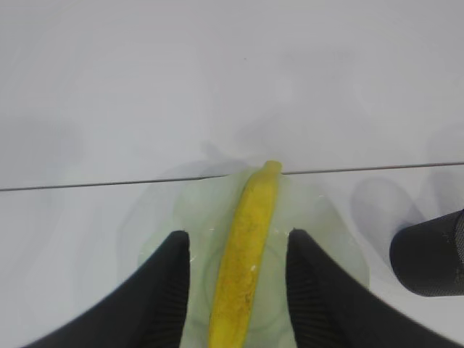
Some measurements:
If I flick the black pen holder seen at (x=431, y=254) sideways toward whichever left-or-right border of the image is closest, does it go right or left? Right
To look directly at the plate seen at (x=319, y=232), should a person sharing the camera's viewpoint turn right or left? Right
